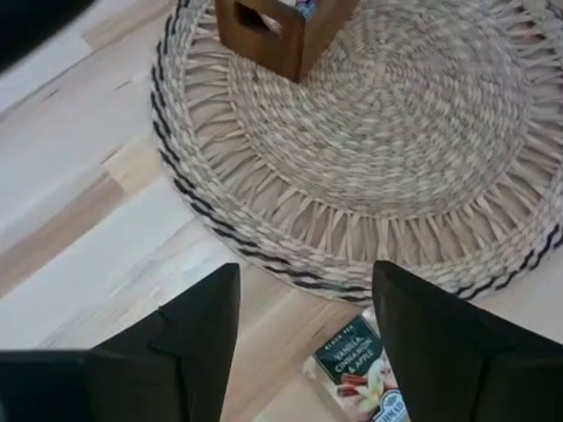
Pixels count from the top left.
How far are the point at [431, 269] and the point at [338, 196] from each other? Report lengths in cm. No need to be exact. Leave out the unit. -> 8
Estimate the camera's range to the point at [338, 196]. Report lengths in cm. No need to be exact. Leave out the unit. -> 29
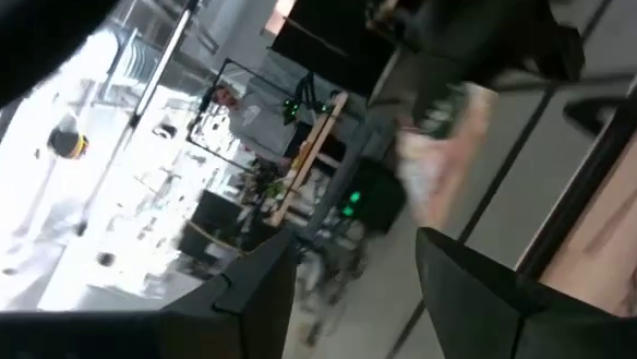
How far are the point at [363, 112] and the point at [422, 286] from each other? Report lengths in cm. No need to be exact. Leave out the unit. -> 336
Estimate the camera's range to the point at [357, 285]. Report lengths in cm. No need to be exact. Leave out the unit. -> 304
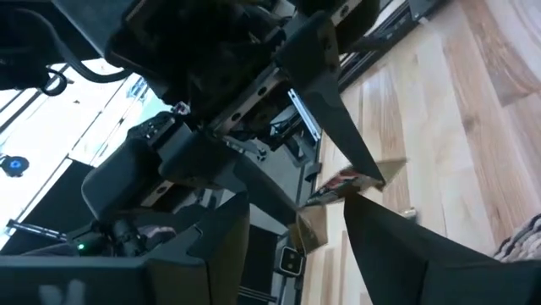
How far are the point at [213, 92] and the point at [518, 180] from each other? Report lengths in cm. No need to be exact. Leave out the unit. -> 31
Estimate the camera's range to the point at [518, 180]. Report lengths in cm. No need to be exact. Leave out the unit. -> 27
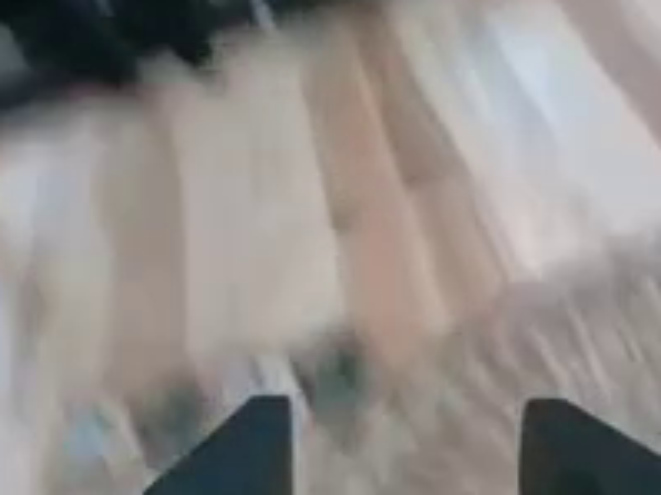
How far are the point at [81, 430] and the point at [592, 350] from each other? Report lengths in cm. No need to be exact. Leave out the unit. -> 25
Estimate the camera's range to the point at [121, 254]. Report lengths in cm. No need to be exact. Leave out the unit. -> 64
